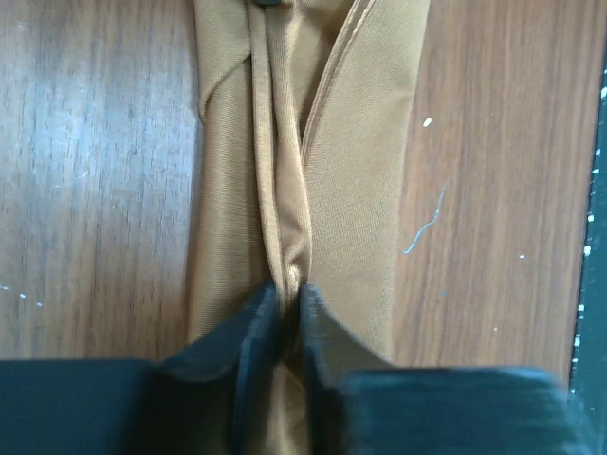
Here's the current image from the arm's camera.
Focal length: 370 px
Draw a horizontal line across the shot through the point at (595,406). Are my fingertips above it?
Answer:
yes
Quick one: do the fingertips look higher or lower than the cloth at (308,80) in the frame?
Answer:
lower
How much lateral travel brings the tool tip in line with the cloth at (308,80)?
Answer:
0.8cm to the right
